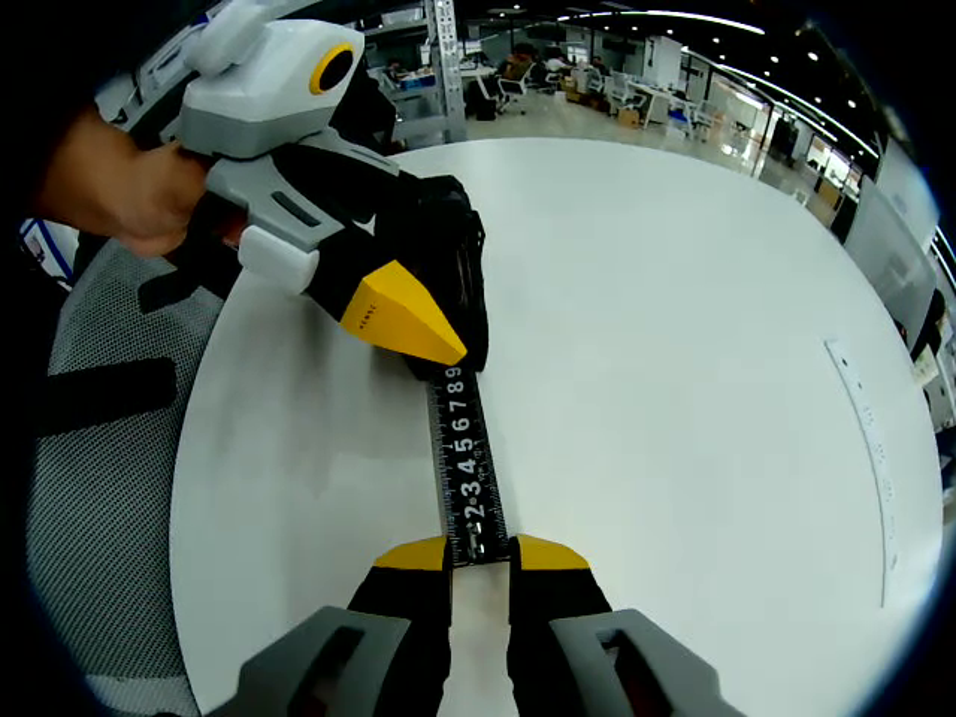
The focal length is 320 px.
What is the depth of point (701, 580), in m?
0.103
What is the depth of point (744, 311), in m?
0.179
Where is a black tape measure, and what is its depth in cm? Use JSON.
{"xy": [475, 531], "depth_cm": 10.9}
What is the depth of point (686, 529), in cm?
11.8
